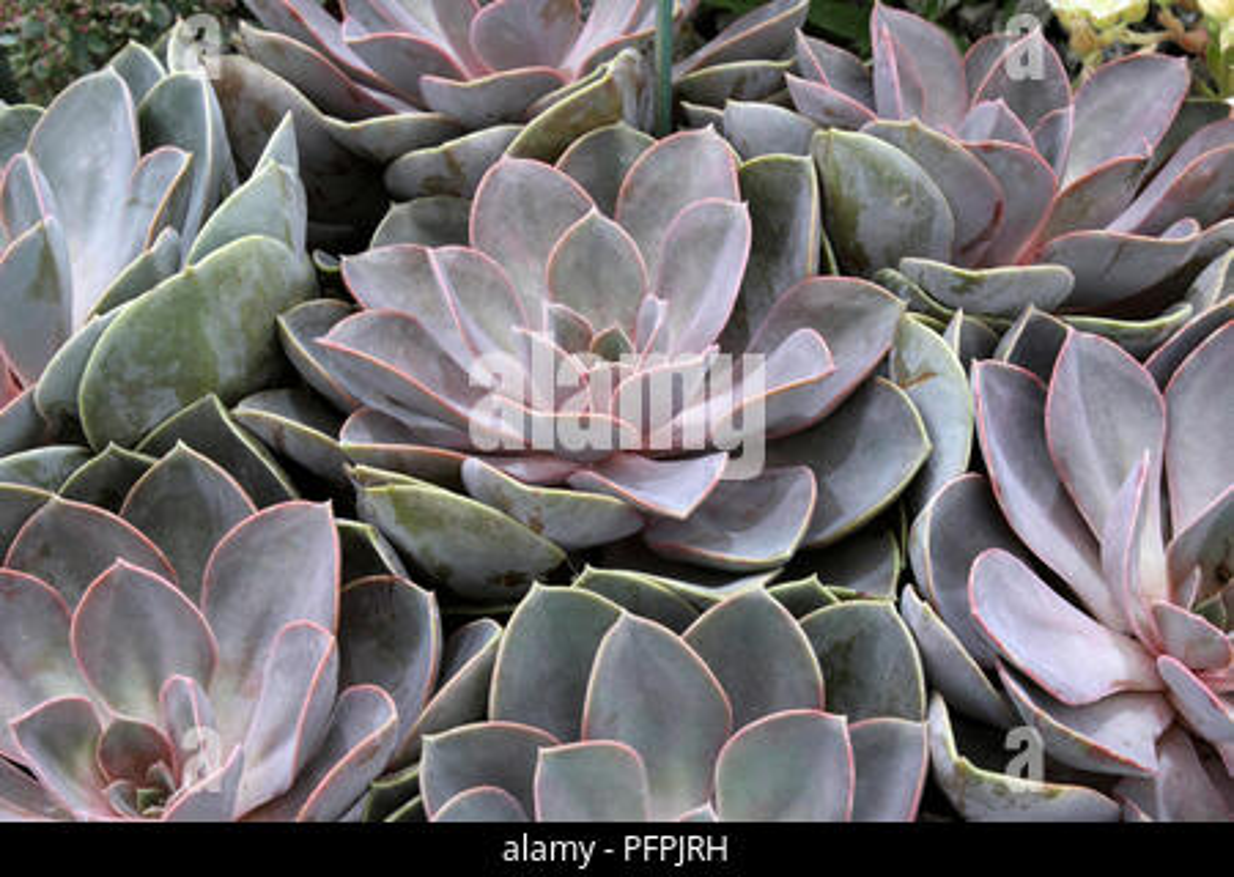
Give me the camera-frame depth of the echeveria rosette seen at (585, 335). ~52.3 cm
